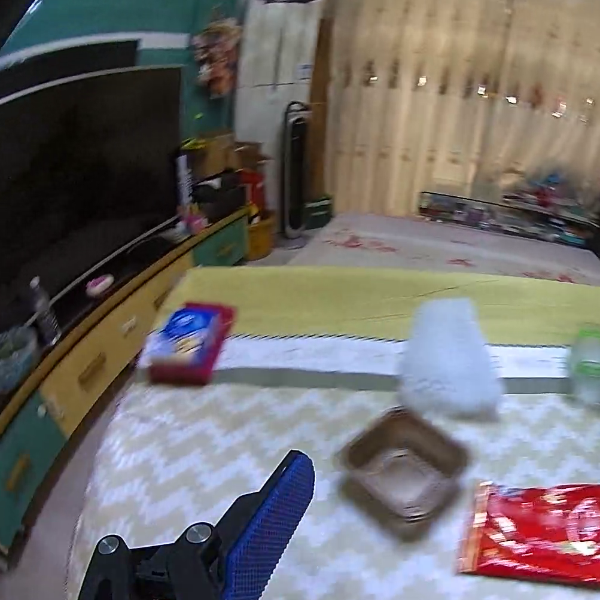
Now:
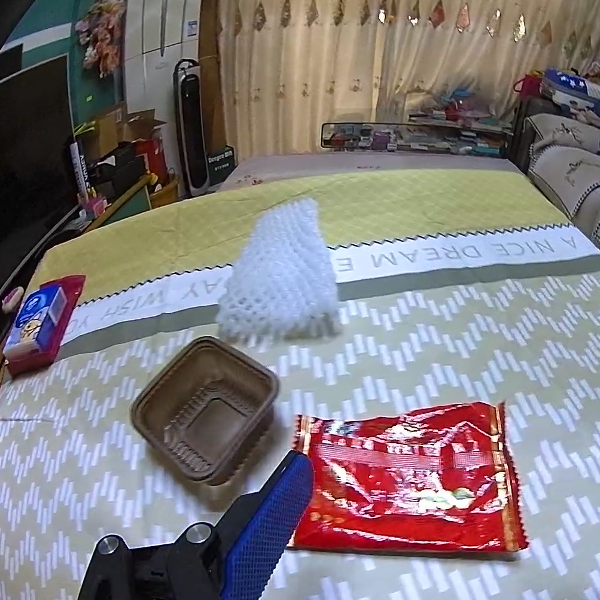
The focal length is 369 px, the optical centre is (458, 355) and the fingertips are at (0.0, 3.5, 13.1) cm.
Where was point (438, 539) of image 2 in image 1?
[569, 574]
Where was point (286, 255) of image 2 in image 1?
[454, 346]
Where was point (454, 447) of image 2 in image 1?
[583, 513]
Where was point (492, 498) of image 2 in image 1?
out of view
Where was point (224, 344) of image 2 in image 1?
[418, 417]
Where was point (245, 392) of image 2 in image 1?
[429, 456]
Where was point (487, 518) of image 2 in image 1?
out of view
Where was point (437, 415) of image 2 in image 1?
[573, 490]
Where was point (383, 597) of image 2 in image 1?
out of view
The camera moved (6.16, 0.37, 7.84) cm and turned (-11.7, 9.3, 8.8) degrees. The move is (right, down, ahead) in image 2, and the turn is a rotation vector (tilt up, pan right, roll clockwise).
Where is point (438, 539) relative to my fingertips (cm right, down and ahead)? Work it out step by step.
Match in image 1: (569, 574)
Lens distortion: too large to triangulate
Depth by eye ~ 14.1 cm
Right of the camera ~ -0.8 cm
Down from the camera ~ 7.7 cm
From the fingertips = (right, down, depth) - fingertips = (-0.8, 7.7, 14.1) - (0.0, 3.5, 13.1) = (-0.8, 4.2, 1.0) cm
Between the fingers? no
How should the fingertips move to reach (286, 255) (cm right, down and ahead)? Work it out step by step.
Match in image 1: (454, 346)
Lens distortion: too large to triangulate
Depth by eye ~ 23.7 cm
Right of the camera ~ -12.3 cm
Down from the camera ~ -7.2 cm
From the fingertips = (right, down, depth) - fingertips = (-12.3, -7.2, 23.7) - (0.0, 3.5, 13.1) = (-12.3, -10.7, 10.6) cm
Between the fingers? no
